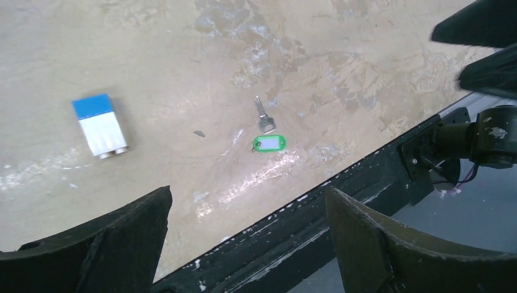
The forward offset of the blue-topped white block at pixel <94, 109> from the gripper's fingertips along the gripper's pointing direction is 12.3 centimetres.
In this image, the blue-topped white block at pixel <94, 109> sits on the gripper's left.
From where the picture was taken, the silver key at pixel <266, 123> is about 36.8 centimetres away.
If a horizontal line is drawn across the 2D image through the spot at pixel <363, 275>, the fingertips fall above it.
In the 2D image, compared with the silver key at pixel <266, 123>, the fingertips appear lower.
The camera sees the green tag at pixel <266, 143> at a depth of 36.6 centimetres.
